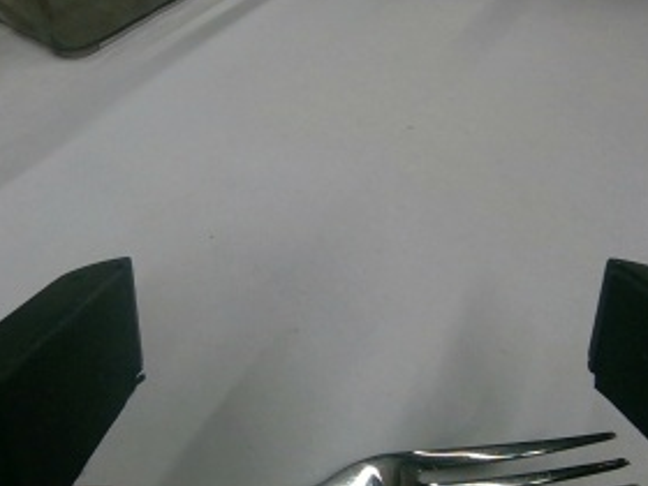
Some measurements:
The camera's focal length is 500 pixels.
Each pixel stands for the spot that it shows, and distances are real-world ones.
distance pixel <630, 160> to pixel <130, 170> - 18.1 cm
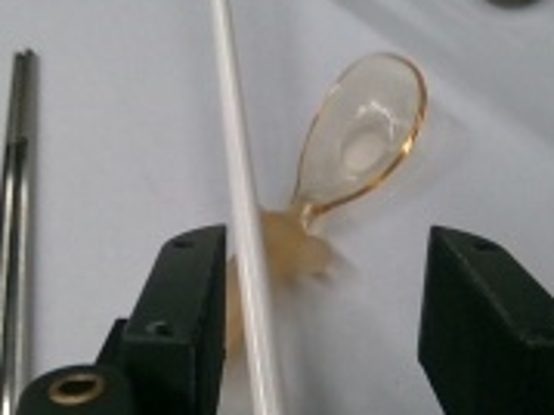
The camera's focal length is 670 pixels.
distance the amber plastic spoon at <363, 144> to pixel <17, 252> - 9.8 cm
